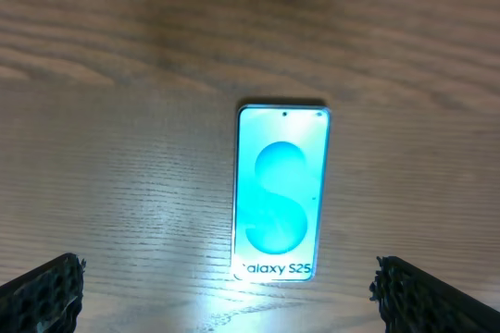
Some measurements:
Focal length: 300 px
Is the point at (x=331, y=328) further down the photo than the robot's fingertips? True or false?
true
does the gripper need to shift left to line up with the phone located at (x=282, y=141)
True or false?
false
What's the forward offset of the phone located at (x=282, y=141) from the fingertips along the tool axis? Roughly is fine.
5 in
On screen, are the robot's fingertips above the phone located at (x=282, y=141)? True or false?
false
